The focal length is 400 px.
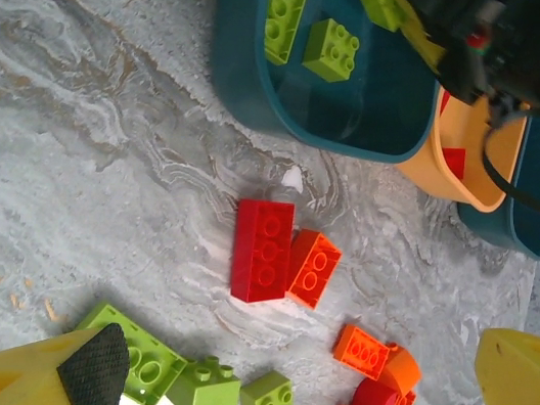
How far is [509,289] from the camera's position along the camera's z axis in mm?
585

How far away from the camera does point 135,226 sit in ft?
0.74

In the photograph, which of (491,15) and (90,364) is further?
(491,15)

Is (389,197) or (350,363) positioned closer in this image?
(350,363)

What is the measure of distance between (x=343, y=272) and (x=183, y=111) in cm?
18.9

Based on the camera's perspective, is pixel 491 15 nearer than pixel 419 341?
Yes

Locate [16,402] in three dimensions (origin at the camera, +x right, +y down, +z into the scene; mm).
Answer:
(-38, 30, 63)

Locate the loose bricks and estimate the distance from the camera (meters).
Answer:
(264,249), 0.260 meters

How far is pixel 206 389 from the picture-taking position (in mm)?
226

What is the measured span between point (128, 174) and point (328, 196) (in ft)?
0.52

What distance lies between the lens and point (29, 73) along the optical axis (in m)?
0.19

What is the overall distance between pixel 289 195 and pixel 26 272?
167 millimetres

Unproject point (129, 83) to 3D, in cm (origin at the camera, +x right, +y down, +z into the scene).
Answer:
(-7.4, -6.3, 21.6)

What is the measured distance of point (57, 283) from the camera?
204 millimetres

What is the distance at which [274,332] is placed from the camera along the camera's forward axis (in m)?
0.30

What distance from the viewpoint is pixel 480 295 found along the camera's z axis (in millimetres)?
519

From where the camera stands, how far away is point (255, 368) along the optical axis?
0.29 meters

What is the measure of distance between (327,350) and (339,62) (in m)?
0.23

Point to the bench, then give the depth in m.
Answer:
(84,159), 0.206 m
